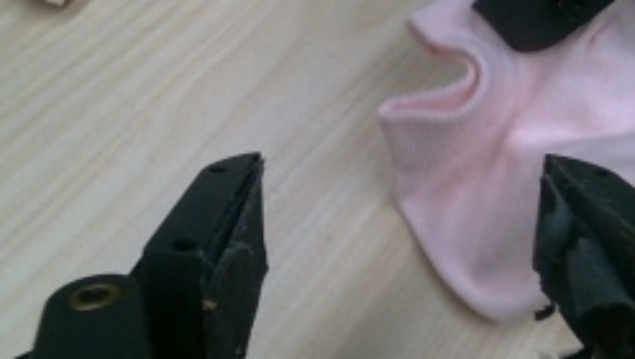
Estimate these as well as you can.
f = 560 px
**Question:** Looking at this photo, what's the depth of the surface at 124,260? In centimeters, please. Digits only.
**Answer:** 16.1

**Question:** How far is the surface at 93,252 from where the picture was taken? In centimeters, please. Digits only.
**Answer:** 16.2

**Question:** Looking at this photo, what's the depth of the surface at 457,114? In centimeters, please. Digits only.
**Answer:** 13.9

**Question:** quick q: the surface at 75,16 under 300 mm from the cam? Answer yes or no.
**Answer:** Yes

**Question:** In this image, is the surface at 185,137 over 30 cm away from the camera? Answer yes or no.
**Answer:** No

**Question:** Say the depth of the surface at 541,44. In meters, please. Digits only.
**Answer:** 0.144

